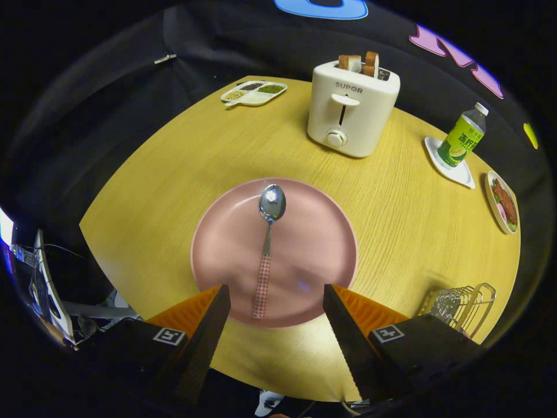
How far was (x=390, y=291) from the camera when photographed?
7.86 inches

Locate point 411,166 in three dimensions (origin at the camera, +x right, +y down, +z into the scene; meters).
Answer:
(0.259, -0.098, 0.299)

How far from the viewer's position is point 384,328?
6.4 cm

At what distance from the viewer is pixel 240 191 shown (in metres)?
0.260

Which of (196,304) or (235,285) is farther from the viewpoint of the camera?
(235,285)

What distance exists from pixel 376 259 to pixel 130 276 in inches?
15.03

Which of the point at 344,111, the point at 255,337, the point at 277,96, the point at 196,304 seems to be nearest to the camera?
the point at 196,304

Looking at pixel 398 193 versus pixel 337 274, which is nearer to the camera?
pixel 337 274

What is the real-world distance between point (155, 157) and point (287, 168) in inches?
12.07

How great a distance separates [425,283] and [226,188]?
0.352 m

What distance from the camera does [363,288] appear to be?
20.7 cm

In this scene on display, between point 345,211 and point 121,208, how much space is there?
41.8 centimetres

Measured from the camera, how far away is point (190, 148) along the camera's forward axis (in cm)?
35.5

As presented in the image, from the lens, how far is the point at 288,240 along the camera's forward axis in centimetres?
24.1

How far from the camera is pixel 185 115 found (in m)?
0.441

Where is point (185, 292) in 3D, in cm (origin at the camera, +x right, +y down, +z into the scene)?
(-12.7, 13.0, 21.4)

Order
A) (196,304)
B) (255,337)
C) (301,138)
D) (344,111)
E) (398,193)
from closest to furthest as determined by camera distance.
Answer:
1. (196,304)
2. (255,337)
3. (344,111)
4. (398,193)
5. (301,138)

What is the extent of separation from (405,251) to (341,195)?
0.448ft

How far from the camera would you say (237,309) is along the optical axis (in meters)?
0.193

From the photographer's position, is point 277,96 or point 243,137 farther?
point 277,96

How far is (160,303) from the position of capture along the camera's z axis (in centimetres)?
20.5

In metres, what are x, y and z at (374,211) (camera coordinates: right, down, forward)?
(0.144, 0.002, 0.260)

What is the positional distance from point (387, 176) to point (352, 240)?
166 millimetres
